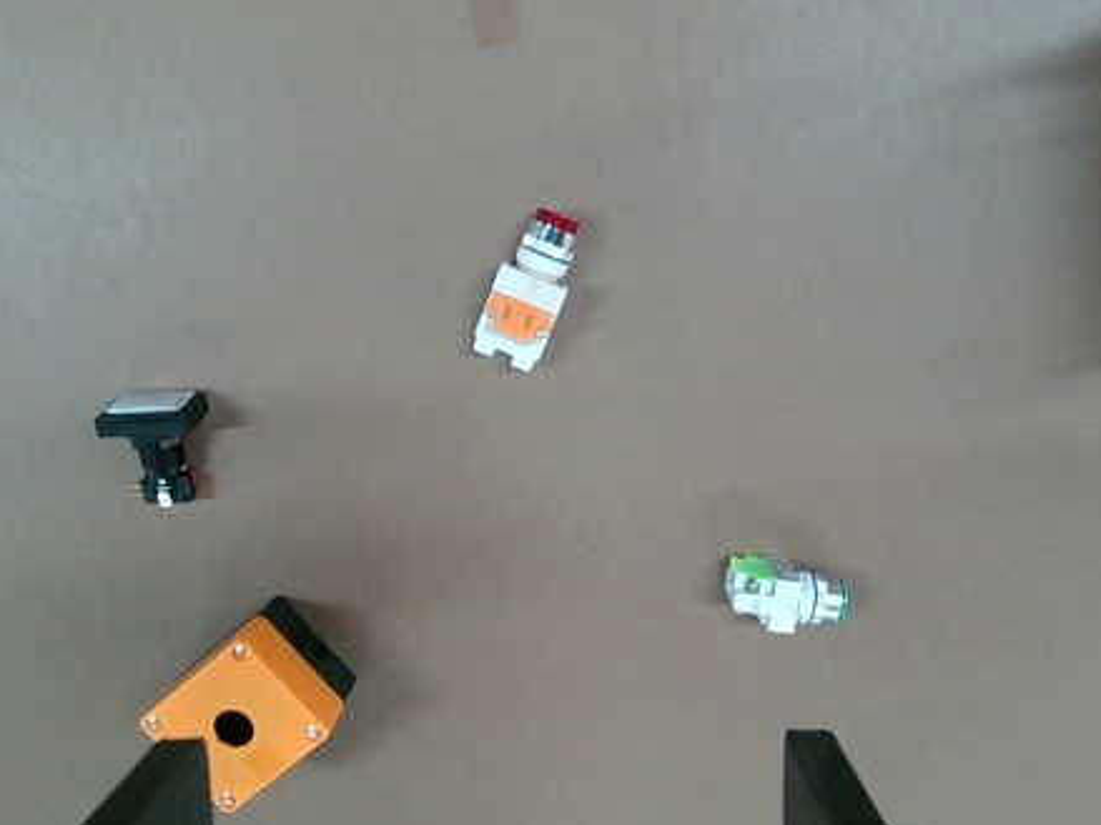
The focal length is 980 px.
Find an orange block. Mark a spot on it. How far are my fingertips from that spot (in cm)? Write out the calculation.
Where the fingertips would meet: pixel (503, 757), depth ≈ 16.4 cm
Orange block: pixel (264, 703), depth ≈ 50.6 cm
Ahead = object depth − fingertip depth = 50.6 − 16.4 = 34.2 cm
Right of the fingertips ≈ -14.6 cm
Down from the fingertips ≈ 10.2 cm
Distance = √(ahead² + right² + down²) = √(34.2² + (-14.6)² + 10.2²) = 38.6 cm
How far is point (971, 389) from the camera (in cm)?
52.6
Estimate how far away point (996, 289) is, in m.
0.515
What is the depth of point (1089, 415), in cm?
52.6
